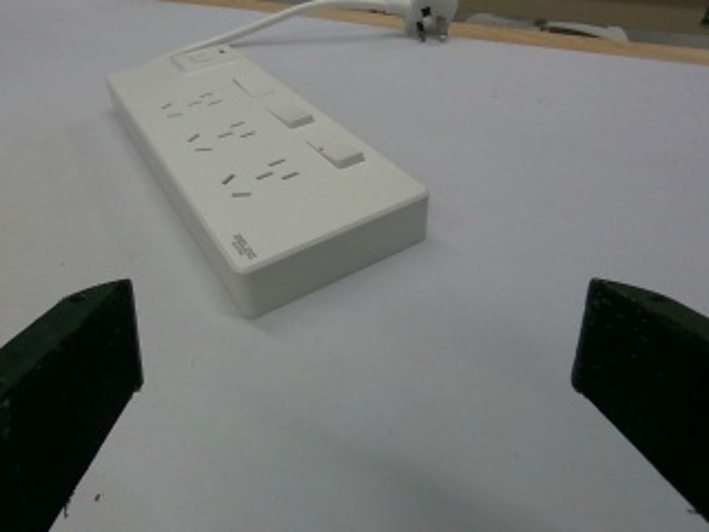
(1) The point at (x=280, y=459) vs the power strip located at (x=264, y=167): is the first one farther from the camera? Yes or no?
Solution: No
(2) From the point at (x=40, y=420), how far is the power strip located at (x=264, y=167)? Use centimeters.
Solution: 16.2
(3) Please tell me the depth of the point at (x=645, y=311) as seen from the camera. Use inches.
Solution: 3.3
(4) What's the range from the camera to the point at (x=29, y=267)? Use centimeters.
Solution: 20.0
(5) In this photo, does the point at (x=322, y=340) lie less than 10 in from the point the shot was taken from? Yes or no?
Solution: Yes
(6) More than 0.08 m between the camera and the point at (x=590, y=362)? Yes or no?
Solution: Yes
